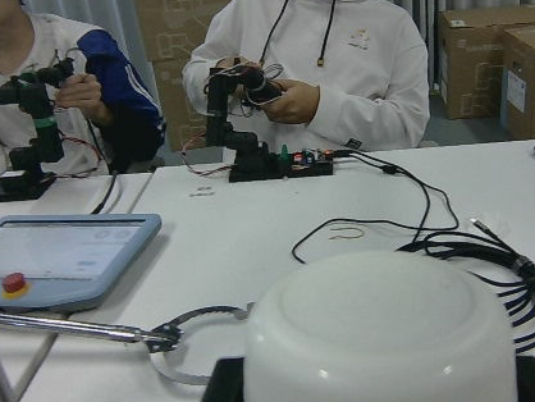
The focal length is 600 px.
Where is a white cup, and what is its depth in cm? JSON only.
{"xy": [378, 368], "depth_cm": 10.6}
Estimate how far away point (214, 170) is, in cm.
115.4
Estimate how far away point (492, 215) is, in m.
0.931
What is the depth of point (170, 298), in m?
0.814
